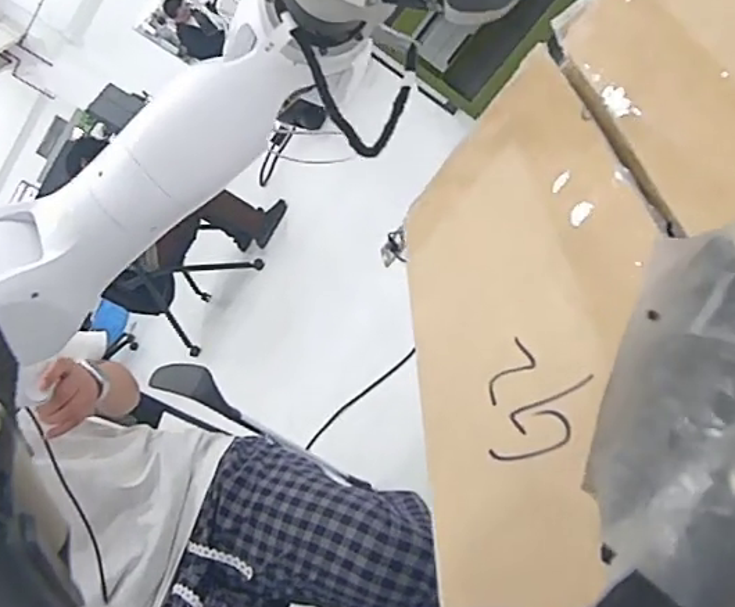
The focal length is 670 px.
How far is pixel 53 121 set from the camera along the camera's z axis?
5.511m

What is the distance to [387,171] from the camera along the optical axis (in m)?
2.485

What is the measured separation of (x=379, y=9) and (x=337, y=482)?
699 millimetres

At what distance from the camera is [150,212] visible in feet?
1.552

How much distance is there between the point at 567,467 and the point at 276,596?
0.759m

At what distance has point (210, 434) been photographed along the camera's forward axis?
40.13 inches

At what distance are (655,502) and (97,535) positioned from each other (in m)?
0.896

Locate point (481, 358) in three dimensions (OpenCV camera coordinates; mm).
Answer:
(40, 20, 250)

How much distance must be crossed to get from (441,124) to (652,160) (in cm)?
217.1

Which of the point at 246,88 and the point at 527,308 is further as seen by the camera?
the point at 246,88

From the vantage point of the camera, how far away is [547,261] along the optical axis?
0.786ft

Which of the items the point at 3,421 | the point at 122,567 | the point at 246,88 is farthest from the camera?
the point at 122,567

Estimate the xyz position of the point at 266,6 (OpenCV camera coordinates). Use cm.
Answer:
(-6.5, -18.3, 39.1)

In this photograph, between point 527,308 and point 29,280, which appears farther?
point 29,280

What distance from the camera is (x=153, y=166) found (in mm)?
452

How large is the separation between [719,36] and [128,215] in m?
0.391

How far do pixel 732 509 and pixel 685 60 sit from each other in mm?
191

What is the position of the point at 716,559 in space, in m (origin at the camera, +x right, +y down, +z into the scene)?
(0.035, 0.026, 0.070)

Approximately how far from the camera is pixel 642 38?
0.238 meters

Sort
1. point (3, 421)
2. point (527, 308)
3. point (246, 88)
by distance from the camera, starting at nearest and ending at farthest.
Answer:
1. point (3, 421)
2. point (527, 308)
3. point (246, 88)

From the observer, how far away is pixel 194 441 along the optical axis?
992 mm

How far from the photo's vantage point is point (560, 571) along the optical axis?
0.608 feet
